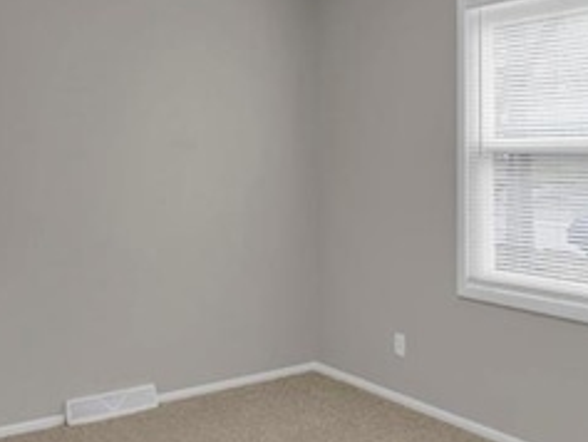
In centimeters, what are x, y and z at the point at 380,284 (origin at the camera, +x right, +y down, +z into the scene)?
(51, 36, 456)

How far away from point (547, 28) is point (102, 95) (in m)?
2.31

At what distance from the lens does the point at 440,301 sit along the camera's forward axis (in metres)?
4.16

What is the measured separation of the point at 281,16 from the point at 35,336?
2.39 metres

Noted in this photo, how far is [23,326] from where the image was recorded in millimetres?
4014

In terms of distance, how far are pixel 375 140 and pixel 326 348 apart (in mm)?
1406

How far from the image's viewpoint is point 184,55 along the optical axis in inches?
175

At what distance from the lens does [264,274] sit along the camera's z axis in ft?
15.9

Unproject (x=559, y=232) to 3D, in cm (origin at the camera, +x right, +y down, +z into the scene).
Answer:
(123, 5, 359)

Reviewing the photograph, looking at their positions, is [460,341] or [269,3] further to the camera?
[269,3]

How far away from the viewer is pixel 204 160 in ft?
15.0

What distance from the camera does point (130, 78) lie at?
427cm

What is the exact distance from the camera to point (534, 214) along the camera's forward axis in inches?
146

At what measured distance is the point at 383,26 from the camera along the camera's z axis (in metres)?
4.43

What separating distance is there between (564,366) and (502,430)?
530mm

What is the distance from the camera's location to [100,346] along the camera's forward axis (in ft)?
14.0

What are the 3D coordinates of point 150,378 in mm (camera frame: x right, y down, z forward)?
(-813, 884, 4450)

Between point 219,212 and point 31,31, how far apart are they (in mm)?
1475

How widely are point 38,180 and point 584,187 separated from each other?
268cm

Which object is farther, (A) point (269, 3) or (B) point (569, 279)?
(A) point (269, 3)
